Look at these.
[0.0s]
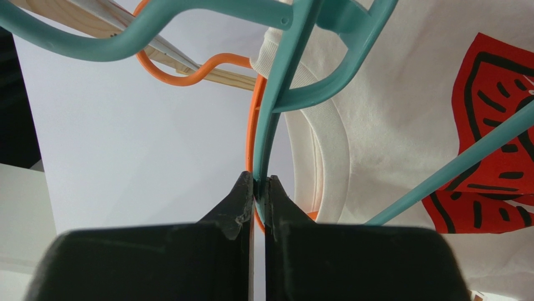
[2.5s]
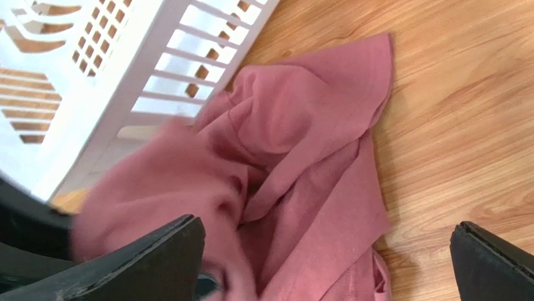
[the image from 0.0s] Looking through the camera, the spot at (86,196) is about 77 cm away.
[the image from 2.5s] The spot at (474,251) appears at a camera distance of 12 cm.
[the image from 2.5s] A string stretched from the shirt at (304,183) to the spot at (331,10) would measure 15 cm.
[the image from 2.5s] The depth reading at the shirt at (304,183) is 34 cm.
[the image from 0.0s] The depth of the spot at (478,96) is 21 cm.
